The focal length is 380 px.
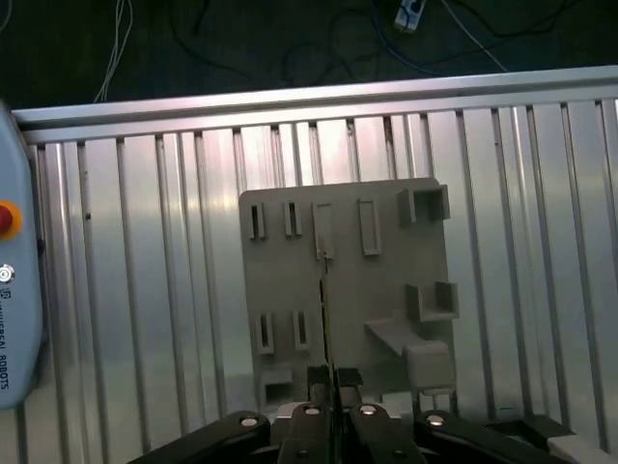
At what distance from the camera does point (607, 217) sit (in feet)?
1.353

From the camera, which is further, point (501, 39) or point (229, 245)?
point (501, 39)

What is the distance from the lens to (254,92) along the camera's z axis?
0.400 meters

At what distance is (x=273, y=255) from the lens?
38.7 cm

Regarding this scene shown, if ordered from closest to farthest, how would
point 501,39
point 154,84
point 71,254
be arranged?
point 71,254, point 154,84, point 501,39

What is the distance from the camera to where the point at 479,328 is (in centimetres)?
40.1

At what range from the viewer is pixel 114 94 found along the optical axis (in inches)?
47.66

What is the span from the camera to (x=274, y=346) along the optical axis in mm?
383

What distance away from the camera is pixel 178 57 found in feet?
3.998

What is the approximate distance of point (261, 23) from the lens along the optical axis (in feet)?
4.043

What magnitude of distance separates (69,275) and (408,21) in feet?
4.207

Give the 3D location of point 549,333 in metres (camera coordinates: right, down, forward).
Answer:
(0.259, 0.103, 0.405)

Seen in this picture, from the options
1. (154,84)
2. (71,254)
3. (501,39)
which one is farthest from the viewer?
(501,39)

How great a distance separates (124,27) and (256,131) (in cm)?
113.2

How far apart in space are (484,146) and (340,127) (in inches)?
6.17

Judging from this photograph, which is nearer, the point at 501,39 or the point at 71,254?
the point at 71,254

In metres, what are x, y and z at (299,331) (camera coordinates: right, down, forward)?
(-0.007, 0.091, 0.375)

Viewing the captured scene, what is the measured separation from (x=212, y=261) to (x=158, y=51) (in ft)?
3.613

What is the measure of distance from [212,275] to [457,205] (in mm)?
267

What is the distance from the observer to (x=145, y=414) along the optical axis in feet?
1.260

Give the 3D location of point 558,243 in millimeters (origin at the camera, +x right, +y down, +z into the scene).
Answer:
(271, 6, 409)

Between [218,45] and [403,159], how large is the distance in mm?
1052

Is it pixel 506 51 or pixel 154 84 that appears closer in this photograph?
pixel 154 84
